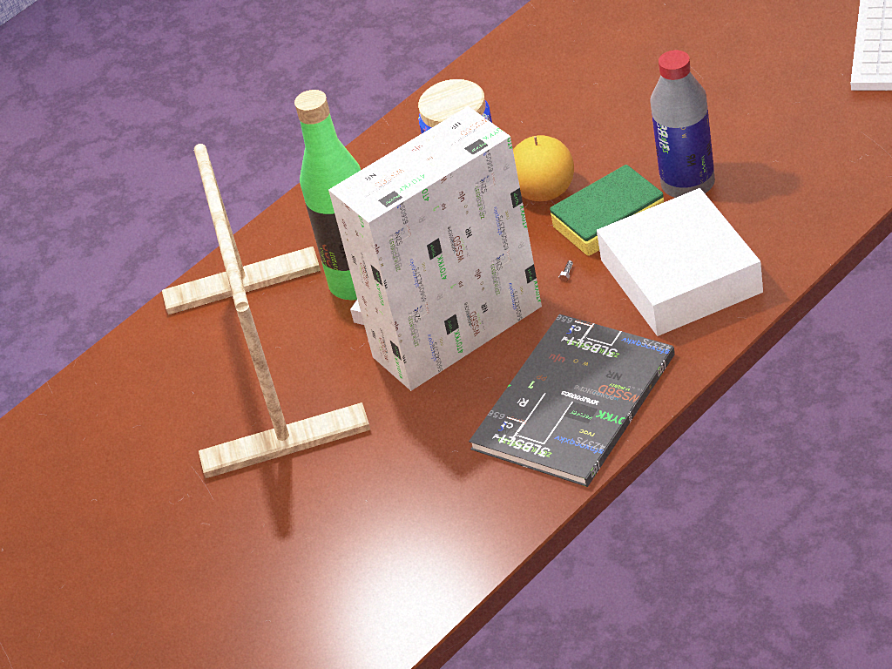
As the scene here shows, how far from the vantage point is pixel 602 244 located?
2.144 metres

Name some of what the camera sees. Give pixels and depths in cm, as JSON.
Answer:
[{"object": "book", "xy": [572, 399], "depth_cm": 202.7}, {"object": "bottle", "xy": [681, 128], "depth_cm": 215.3}]

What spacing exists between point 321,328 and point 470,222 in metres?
0.231

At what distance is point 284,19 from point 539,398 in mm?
2076

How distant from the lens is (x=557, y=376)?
6.730 feet

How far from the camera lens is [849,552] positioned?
9.511 ft

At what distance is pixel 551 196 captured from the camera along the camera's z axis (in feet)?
7.300

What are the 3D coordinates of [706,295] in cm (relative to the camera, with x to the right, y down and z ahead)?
(24.6, -3.7, 207.5)

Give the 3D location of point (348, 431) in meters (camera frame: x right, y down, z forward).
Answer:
(-0.091, 0.091, 2.050)

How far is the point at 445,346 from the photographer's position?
6.831ft

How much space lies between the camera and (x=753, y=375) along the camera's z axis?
124.25 inches

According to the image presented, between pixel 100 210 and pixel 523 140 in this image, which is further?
pixel 100 210

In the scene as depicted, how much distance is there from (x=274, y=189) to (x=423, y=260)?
1661 millimetres

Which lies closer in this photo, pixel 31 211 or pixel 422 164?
pixel 422 164

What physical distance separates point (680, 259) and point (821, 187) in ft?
0.648

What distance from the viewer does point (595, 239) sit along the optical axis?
216.9 cm

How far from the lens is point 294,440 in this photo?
6.718ft

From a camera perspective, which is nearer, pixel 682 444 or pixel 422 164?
pixel 422 164
